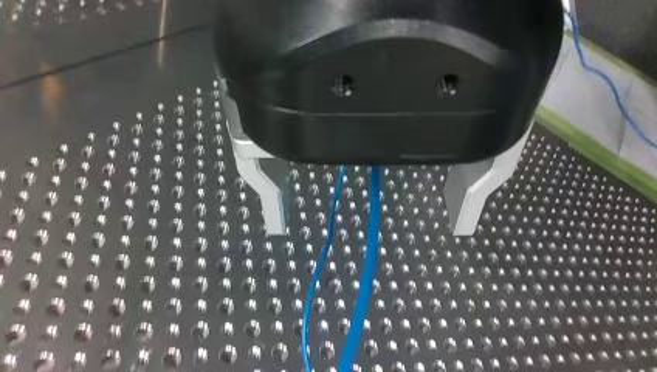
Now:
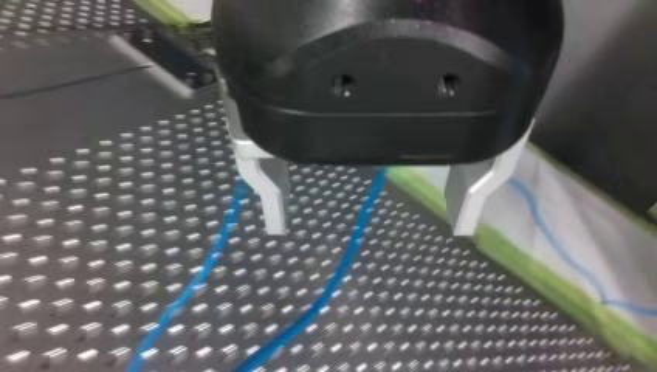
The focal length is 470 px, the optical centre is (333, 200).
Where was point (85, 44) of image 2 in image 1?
out of view
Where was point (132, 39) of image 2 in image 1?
out of view
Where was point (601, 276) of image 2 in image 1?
out of view
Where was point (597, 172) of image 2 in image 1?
out of view
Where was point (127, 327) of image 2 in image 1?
[312, 174]
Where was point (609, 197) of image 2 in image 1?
out of view
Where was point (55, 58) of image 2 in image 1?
out of view
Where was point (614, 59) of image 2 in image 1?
out of view
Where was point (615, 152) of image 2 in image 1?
out of view
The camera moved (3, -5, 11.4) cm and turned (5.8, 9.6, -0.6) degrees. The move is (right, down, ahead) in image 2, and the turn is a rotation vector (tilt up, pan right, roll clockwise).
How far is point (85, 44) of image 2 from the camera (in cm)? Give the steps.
Match in image 1: out of view, so can't triangulate
Estimated depth ≈ 42.7 cm
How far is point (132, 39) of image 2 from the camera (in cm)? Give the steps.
Match in image 1: out of view, so can't triangulate
Estimated depth ≈ 46.0 cm
